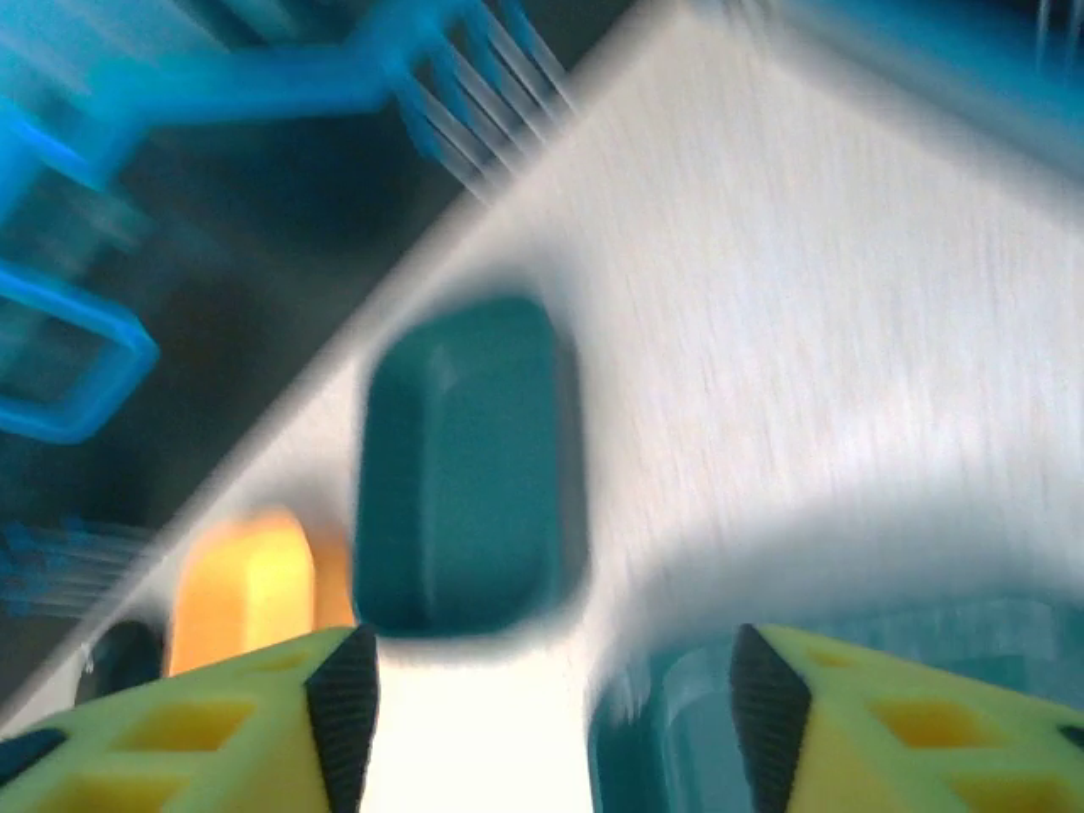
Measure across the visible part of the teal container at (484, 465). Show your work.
Real size ≈ 16.6 cm
Edge pixels: (359, 465), (583, 465)
Apparent size = 583 - 359 = 224 px
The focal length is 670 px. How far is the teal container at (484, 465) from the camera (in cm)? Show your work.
Depth = focal length × real size / apparent size = 670 × 16.6 / 224 = 49.7 cm
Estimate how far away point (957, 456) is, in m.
0.338
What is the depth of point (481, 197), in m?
0.582
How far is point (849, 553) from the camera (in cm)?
35.2
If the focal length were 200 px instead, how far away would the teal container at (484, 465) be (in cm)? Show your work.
Depth = focal length × real size / apparent size = 200 × 16.6 / 224 = 14.8 cm
